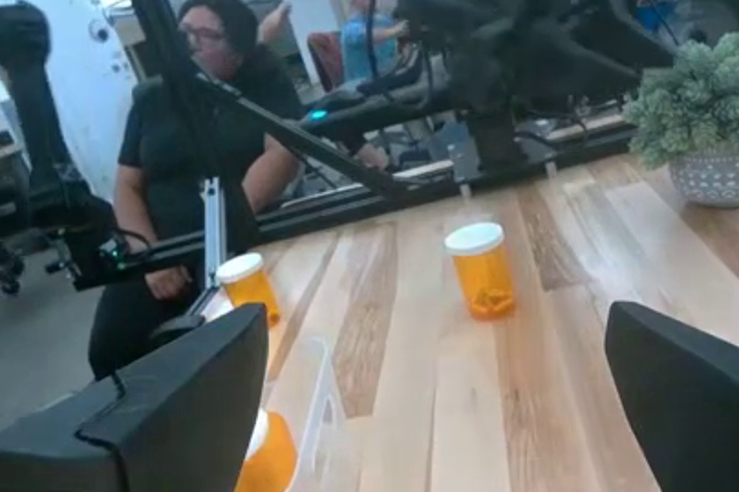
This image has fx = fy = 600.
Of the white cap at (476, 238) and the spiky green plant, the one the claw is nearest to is the white cap.
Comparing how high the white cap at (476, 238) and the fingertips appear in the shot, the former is higher.
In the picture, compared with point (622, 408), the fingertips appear higher.
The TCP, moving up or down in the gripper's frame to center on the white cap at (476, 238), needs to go 113 mm down.
